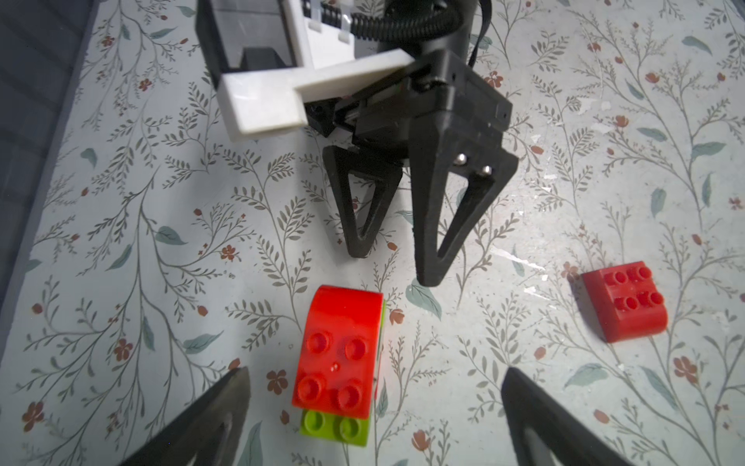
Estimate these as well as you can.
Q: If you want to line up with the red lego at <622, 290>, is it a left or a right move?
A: right
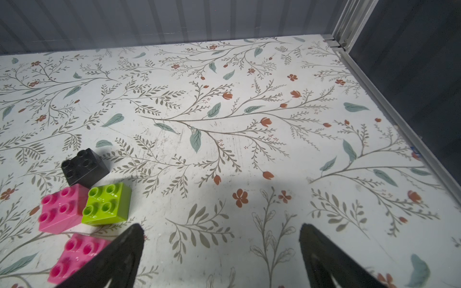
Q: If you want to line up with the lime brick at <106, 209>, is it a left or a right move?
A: left
